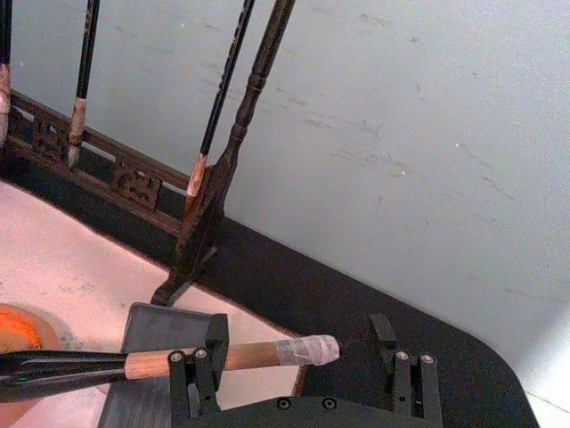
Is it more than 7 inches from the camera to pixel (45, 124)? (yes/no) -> yes
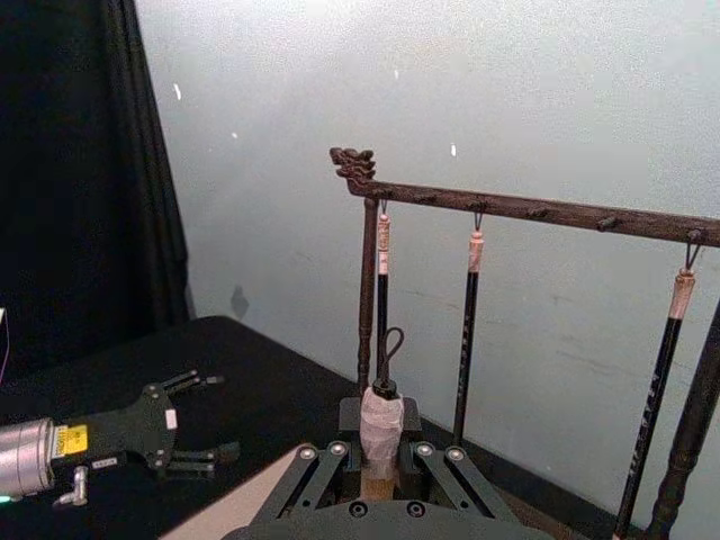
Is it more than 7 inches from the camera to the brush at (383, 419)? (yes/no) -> no
